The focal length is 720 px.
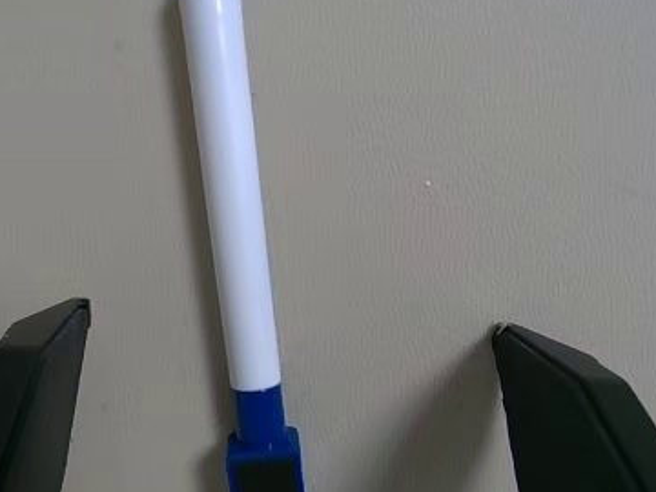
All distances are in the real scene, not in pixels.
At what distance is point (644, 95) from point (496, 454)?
0.064m

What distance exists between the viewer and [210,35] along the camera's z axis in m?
0.112

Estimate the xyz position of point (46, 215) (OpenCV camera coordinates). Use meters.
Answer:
(-0.047, -0.005, 0.116)

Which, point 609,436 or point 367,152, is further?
point 367,152

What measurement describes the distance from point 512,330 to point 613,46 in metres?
0.048

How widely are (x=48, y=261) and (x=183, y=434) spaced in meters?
0.038

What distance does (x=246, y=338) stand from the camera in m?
0.117

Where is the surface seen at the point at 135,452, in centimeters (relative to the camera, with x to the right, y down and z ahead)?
(-3.4, 3.7, 12.1)

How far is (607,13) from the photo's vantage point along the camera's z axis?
0.123 m

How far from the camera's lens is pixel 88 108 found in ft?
0.378

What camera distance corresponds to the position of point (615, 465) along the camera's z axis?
0.289 feet

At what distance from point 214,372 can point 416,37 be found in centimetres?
6.4

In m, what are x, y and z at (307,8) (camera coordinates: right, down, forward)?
(-0.004, -0.038, 0.118)

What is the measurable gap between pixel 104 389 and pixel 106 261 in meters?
0.022

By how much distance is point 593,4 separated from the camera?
123 mm

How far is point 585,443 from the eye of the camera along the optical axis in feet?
0.311

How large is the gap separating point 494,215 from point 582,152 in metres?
0.017

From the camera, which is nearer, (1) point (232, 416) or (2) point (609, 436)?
(2) point (609, 436)

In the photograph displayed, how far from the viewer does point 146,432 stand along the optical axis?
0.121 m

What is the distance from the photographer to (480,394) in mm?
127
